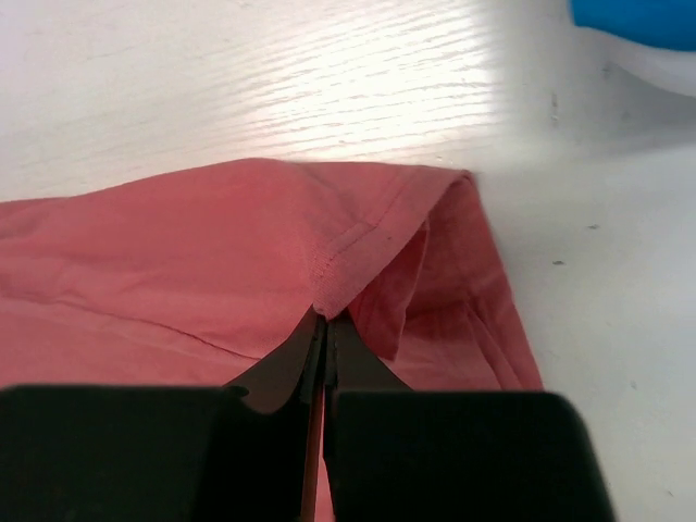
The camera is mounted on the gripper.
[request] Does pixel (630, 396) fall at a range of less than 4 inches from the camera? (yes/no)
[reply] No.
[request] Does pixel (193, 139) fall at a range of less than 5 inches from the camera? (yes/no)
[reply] No.
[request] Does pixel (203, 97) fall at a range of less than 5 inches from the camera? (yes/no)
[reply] No.
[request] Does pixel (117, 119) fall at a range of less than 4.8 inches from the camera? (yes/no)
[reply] No.
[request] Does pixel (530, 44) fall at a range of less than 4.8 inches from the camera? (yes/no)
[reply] No.
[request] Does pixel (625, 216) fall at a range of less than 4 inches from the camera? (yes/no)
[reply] No.
